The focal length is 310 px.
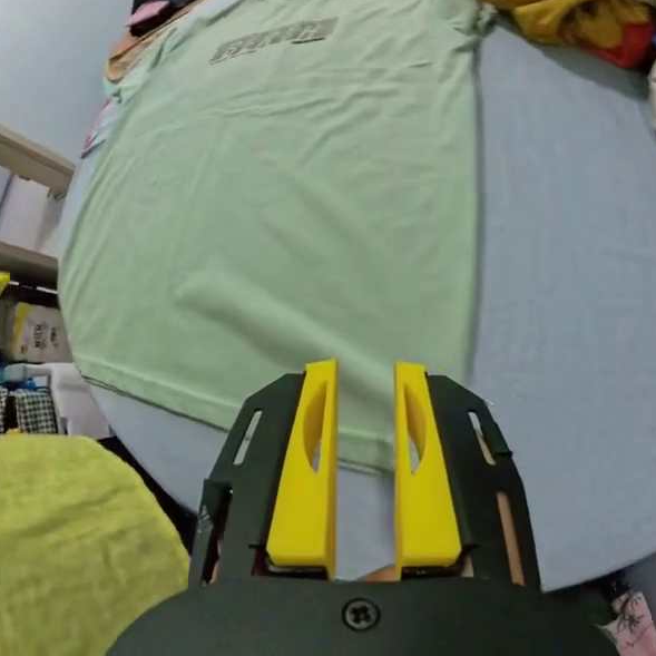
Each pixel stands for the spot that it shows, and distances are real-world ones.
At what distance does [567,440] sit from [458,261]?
20.8 cm

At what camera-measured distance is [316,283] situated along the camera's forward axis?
1.075 ft

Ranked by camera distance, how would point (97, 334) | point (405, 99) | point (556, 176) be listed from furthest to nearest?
point (97, 334)
point (405, 99)
point (556, 176)

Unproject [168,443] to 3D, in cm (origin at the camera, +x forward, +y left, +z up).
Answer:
(36.1, 21.0, -14.0)

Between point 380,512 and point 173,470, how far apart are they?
270 mm

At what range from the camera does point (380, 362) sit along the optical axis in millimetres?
293

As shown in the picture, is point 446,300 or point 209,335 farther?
point 209,335

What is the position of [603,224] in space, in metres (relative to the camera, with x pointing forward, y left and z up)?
(0.252, -0.292, 0.129)

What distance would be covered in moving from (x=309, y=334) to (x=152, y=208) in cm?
34.2

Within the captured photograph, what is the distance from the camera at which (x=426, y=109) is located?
331 millimetres

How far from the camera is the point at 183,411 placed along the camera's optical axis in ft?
1.171

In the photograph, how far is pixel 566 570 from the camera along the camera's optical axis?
7.76 inches

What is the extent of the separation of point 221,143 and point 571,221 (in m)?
0.465

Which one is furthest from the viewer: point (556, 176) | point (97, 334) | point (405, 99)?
point (97, 334)

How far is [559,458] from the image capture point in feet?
0.746

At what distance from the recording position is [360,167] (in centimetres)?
33.9

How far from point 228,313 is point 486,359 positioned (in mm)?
278

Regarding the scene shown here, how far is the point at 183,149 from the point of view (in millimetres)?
443

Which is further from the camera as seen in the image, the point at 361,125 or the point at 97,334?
the point at 97,334

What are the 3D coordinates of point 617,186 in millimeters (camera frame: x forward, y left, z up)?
(251, -328, 187)

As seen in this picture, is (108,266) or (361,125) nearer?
(361,125)

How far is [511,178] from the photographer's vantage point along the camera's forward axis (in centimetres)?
28.9

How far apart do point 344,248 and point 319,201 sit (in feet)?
0.230
